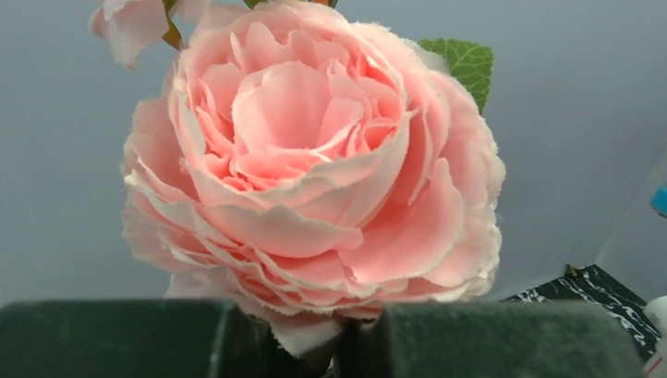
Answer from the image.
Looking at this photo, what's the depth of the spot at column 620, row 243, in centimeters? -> about 89.7 centimeters
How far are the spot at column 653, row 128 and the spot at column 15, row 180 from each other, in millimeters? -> about 963 millimeters
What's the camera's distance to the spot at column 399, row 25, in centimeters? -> about 41.1 centimeters
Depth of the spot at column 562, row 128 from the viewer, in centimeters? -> about 62.6 centimeters
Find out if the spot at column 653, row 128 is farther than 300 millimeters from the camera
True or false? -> true
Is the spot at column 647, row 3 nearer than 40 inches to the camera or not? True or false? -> true
